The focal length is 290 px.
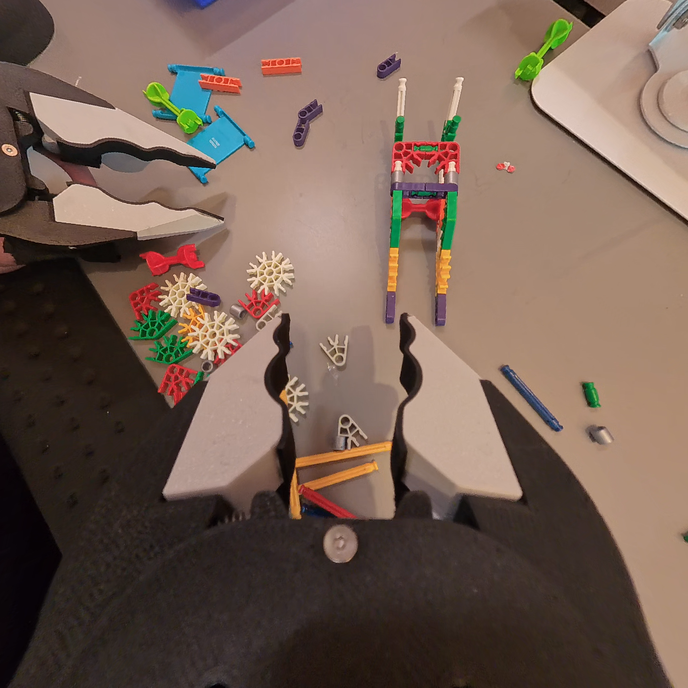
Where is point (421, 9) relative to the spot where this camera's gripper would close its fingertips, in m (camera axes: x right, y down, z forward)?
(0.075, -0.313, 0.131)

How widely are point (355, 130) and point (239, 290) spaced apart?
0.179 meters

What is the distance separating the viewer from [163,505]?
0.191 ft

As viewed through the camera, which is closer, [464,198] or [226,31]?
[464,198]

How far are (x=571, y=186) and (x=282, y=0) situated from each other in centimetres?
33.9

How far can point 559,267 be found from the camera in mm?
227

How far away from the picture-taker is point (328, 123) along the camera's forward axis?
26.4cm

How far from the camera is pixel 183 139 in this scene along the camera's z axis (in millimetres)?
269

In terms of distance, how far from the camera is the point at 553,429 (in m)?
0.202

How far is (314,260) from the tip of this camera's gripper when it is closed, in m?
0.105

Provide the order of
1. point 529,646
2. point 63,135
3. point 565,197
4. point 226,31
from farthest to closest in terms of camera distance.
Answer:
point 226,31
point 565,197
point 63,135
point 529,646

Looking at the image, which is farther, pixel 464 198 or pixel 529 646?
pixel 464 198

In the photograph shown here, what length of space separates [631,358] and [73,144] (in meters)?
0.401

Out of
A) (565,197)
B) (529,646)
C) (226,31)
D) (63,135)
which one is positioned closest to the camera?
(529,646)

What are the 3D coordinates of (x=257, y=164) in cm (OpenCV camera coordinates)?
(-7.8, -16.1, 25.9)

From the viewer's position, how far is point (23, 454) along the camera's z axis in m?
0.198

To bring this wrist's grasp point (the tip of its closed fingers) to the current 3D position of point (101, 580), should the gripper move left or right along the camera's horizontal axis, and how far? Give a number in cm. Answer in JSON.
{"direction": "left", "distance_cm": 4.1}

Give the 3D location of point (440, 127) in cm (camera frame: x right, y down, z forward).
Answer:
(8.6, -19.3, 25.7)

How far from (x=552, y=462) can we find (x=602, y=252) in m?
0.244

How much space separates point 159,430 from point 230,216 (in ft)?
0.744

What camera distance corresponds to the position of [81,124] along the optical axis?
0.591ft

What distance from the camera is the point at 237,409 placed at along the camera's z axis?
0.263 ft

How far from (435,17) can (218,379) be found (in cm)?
40.1

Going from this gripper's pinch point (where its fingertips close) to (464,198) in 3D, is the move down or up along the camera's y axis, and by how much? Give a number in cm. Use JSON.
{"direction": "up", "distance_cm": 10.7}

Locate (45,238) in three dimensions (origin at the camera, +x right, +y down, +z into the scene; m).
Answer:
(-0.178, -0.063, 0.172)

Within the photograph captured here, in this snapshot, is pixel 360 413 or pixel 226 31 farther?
pixel 226 31

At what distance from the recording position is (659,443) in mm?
199
